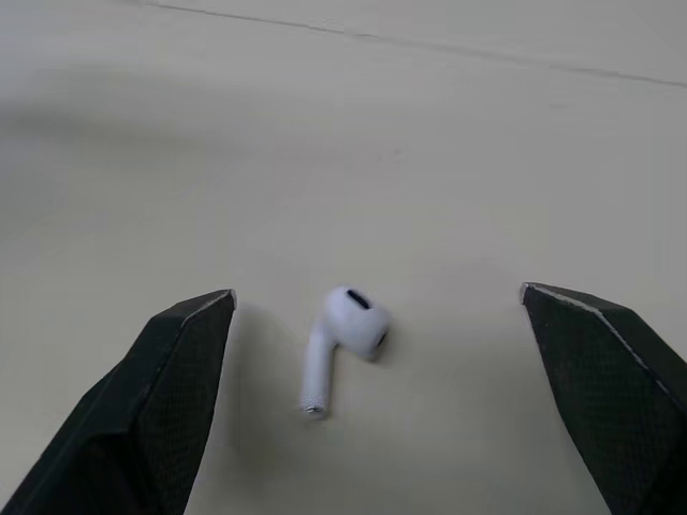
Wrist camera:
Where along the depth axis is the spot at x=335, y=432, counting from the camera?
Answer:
I'd say 9.1 cm.
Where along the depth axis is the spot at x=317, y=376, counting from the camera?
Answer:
I'd say 9.5 cm.
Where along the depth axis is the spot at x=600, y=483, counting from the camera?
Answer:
I'd say 7.2 cm.
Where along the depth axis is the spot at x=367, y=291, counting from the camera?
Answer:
I'd say 10.5 cm.
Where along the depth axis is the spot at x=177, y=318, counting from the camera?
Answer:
I'd say 7.3 cm.
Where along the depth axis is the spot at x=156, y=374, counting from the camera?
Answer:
I'd say 6.2 cm.
